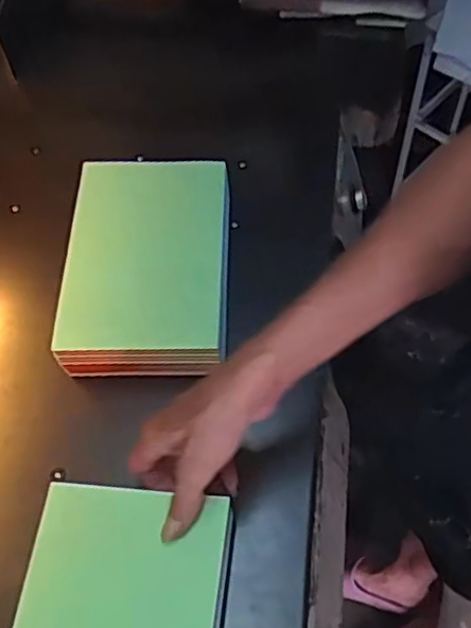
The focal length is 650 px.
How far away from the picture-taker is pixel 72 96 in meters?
0.856

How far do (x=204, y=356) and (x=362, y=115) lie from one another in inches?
15.83

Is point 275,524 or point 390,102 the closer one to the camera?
point 275,524

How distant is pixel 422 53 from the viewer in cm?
142.7

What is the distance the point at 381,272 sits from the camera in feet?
1.422

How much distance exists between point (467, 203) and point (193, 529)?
11.85 inches

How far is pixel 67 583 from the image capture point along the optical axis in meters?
0.472

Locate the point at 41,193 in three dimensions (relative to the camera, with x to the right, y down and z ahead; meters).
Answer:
(-0.211, -0.130, 0.747)

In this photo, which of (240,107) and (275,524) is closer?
(275,524)

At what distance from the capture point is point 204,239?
0.628 metres

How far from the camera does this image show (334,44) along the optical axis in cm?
88.1

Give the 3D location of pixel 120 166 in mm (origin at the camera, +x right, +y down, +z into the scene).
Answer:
(-113, -145, 671)

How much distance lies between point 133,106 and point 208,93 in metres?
0.100

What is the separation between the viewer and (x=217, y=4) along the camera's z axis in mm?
880

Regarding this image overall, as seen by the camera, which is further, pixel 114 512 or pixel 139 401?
pixel 139 401

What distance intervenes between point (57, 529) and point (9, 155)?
1.541 feet

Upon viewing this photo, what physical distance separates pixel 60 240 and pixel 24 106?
225 millimetres

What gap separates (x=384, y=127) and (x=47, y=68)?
1.401 ft

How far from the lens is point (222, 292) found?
0.598 m

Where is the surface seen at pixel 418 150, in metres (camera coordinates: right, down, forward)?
(0.531, -0.467, 1.892)

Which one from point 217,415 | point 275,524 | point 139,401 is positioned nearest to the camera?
point 217,415

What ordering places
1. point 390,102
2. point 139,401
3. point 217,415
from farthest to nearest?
point 390,102 > point 139,401 > point 217,415

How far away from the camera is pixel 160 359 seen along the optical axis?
1.892ft
